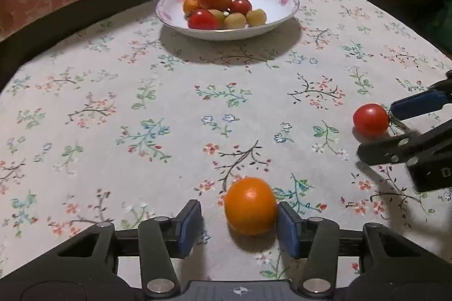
From the camera's view, relative to the green bag at <450, 17>, the floral cloth at <135, 105> is on the left.
Horizontal move in the image needed to bring the orange fruit at <250, 206> to the green bag at <450, 17>: right.
Toward the floral cloth at <135, 105>, the green bag at <450, 17> must move in the image in this vertical direction: down.
